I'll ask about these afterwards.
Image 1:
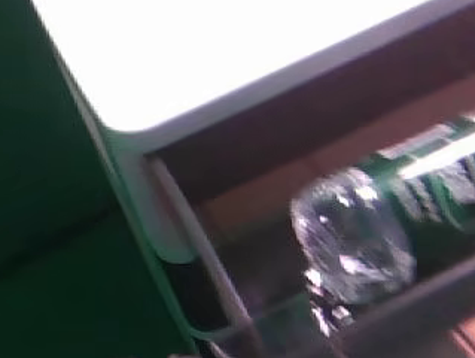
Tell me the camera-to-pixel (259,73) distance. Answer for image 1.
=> 0.353 m
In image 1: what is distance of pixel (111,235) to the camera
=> 0.686 m
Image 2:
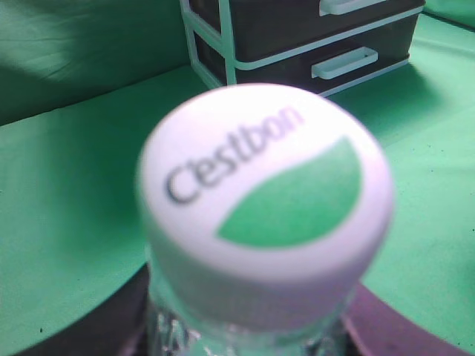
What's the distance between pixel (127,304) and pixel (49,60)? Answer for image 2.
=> 0.617 m
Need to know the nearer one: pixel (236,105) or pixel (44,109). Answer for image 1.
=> Pixel (236,105)
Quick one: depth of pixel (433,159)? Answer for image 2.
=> 0.482 m
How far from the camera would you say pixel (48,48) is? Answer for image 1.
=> 0.559 m
